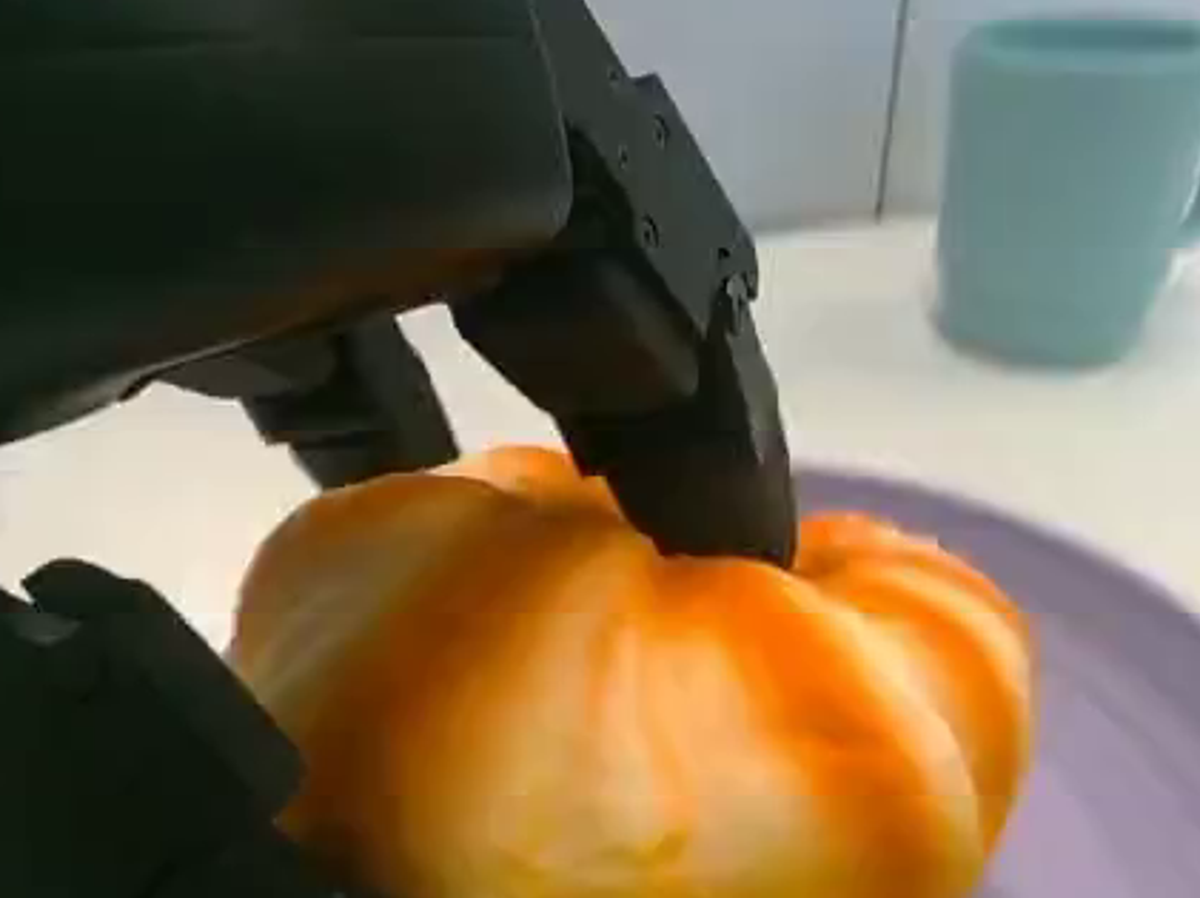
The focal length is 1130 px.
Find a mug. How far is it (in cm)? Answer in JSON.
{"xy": [1095, 129], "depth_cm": 30.8}
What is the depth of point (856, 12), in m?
0.409
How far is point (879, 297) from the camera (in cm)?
41.8
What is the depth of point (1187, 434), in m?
0.327
